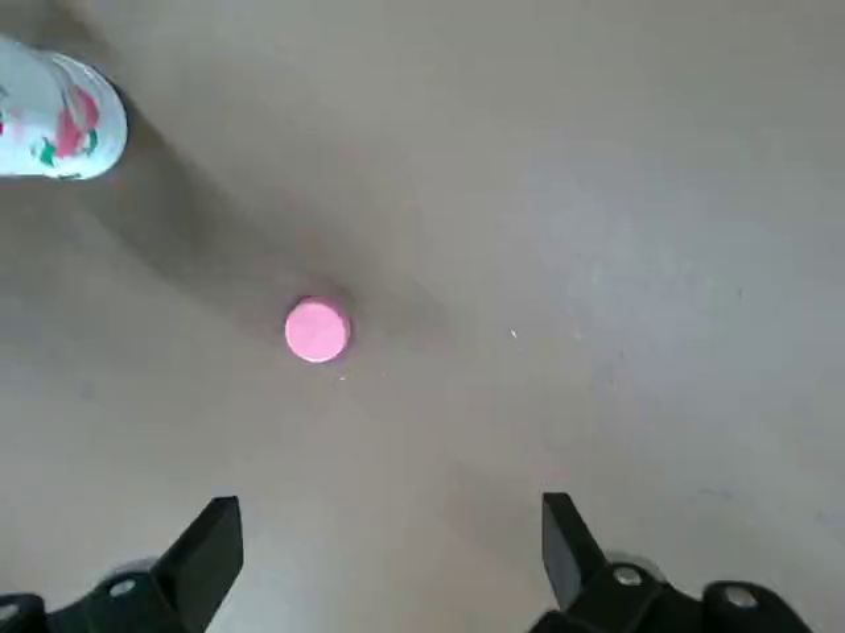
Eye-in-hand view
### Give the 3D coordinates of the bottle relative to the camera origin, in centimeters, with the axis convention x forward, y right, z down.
(24.9, -17.8, -10.0)

